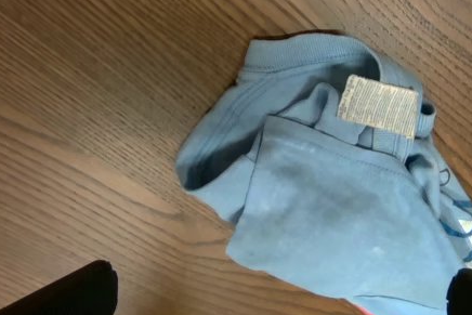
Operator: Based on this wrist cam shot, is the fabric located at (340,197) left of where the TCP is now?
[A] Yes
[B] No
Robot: [B]
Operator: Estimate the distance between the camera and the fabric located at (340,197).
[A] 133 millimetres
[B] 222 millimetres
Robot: [B]
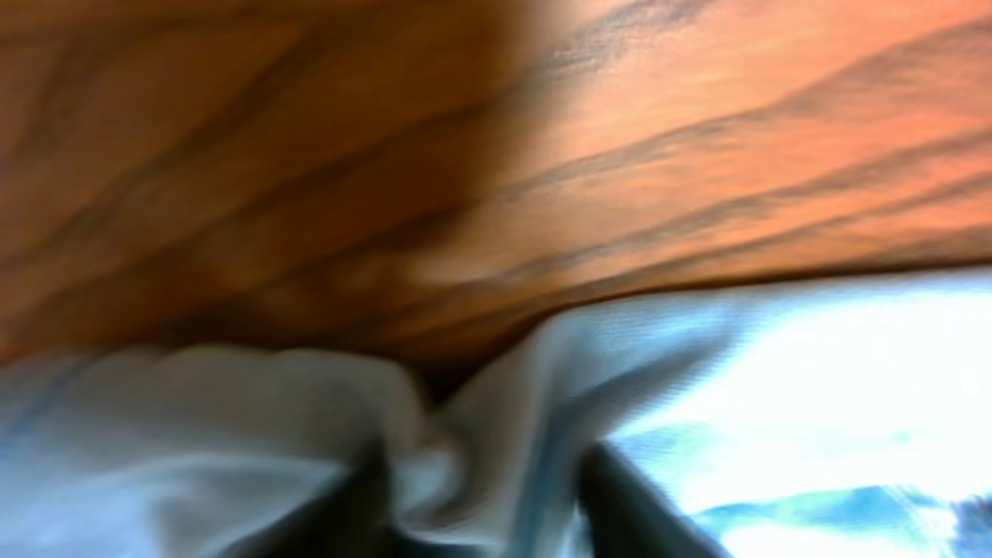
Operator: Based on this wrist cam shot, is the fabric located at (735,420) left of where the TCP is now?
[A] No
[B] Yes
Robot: [A]
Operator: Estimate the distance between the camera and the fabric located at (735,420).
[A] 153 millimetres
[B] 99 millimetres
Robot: [B]
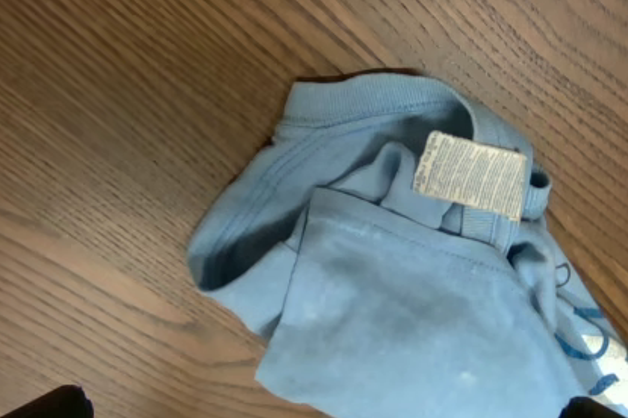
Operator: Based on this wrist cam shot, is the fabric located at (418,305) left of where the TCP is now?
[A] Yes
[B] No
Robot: [B]
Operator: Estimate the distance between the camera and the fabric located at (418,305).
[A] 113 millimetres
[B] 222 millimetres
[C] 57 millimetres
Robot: [B]
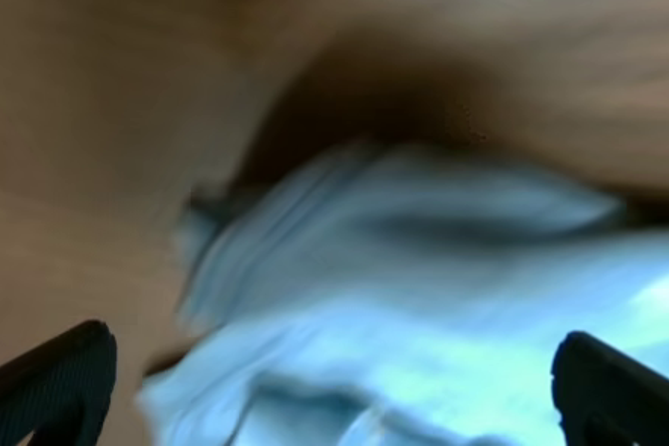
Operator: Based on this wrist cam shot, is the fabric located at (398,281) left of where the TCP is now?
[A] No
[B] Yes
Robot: [A]
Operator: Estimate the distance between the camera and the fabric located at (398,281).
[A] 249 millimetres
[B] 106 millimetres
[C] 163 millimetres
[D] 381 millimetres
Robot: [C]
